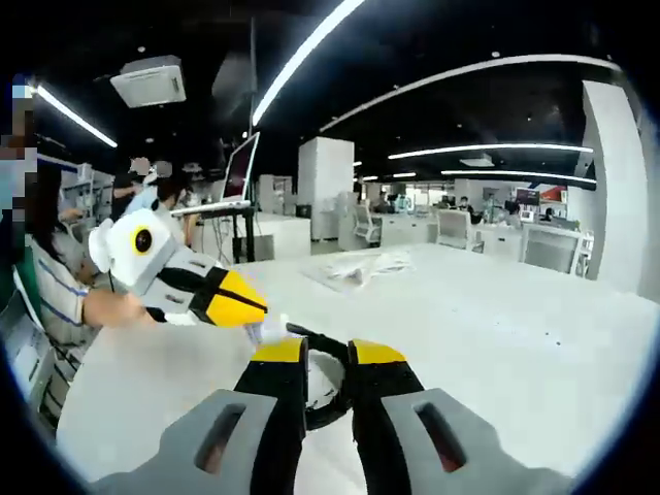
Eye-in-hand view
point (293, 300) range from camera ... 18.6 in
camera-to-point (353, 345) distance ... 3.9 in
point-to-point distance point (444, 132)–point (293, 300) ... 170.0 in
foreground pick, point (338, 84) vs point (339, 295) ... point (339, 295)
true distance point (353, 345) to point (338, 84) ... 136.4 in
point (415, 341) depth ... 13.2 in
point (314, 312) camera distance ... 16.8 in
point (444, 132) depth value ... 130.6 in
